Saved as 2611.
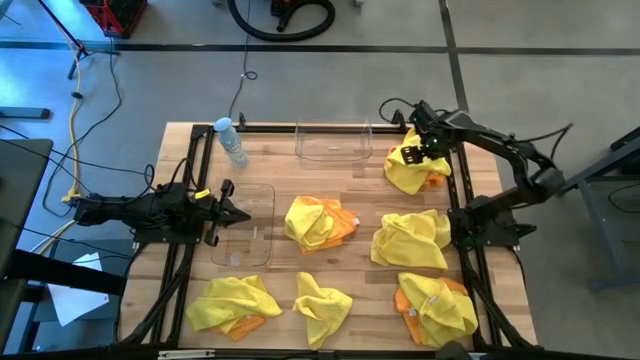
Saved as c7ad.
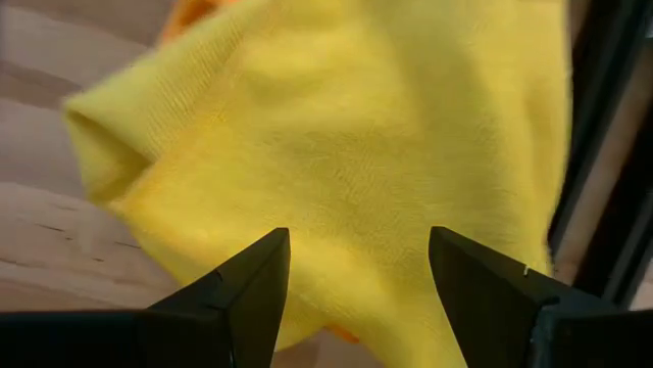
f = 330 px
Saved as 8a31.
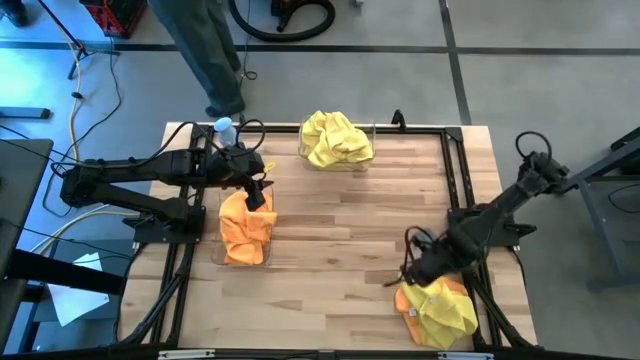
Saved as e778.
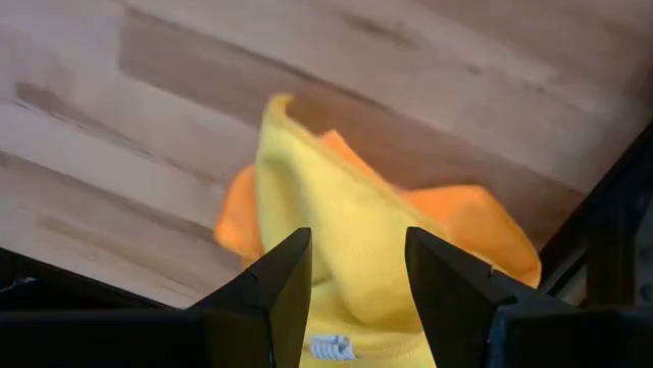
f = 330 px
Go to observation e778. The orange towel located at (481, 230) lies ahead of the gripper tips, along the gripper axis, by 4 inches.
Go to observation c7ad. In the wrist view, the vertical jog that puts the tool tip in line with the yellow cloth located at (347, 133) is 1 inch up.
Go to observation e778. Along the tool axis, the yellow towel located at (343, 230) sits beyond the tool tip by 2 inches.
